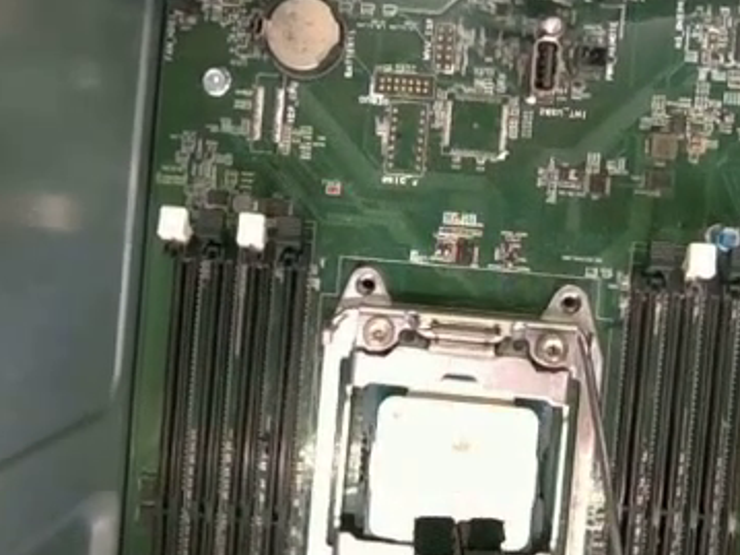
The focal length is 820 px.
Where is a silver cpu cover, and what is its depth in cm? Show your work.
Pixel: (452, 411)
Edges: (315, 441), (592, 464)
Apparent size = √((592 - 315)² + (464 - 441)²) = 278 px
Actual size ≈ 7.6 cm
Distance = focal length × actual size / apparent size = 820 × 7.6 / 278 = 22.4 cm
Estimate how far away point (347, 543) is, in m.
0.219
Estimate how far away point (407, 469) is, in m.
0.217
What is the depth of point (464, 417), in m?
0.216
